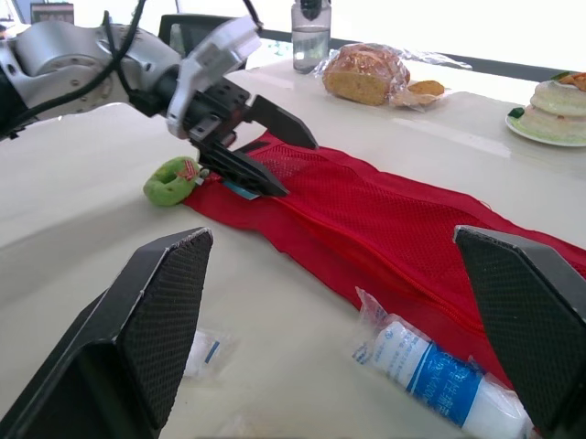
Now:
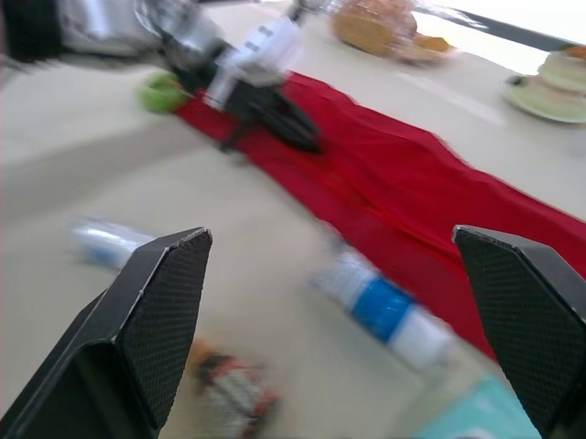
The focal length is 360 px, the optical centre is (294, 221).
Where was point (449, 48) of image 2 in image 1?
[444, 90]
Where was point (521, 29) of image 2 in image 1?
[504, 64]
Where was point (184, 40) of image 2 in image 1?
moved
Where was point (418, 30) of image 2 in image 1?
[411, 77]
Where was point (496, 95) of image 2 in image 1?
[499, 128]
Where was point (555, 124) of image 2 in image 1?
[565, 150]
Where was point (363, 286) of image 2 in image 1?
[420, 361]
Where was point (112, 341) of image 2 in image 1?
on the gripper
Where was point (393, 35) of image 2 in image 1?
[386, 85]
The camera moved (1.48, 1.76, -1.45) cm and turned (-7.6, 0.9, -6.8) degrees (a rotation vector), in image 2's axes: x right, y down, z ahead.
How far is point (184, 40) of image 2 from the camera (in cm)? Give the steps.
Same point in image 1: it moved, so can't triangulate
Depth ≈ 31.1 cm
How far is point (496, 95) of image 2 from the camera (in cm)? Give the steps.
Same point in image 1: (499, 128)
Lens distortion: small
Without the rotation = (499, 128) rotated by (7.6, -0.9, 6.8) degrees = (512, 102)
Disparity in x = 512 − 496 = 16 px
Pixels from centre = 512 − 294 = 218 px
Depth = (focal length × move right − pixels from centre × move ahead) ÷ disparity = (360 × 1.48 − 218 × (-1.45)) ÷ 16 = (532.8 − (-316.1)) ÷ 16 = 848.9 ÷ 16 = 53.1 cm
